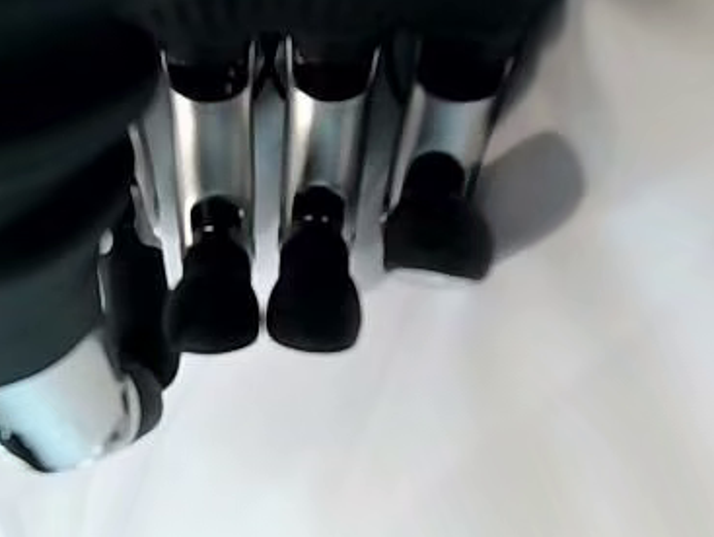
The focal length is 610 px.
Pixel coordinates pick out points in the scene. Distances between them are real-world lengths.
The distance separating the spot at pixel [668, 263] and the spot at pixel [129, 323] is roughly 85 mm.
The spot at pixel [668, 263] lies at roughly 100 mm from the camera.
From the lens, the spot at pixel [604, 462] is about 114 mm away.
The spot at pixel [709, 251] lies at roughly 97 mm from the camera.
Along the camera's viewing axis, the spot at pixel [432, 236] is 97 mm out.
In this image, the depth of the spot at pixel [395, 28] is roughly 90 mm.
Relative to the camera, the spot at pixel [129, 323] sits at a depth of 103 mm.
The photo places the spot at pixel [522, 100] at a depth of 100 mm.
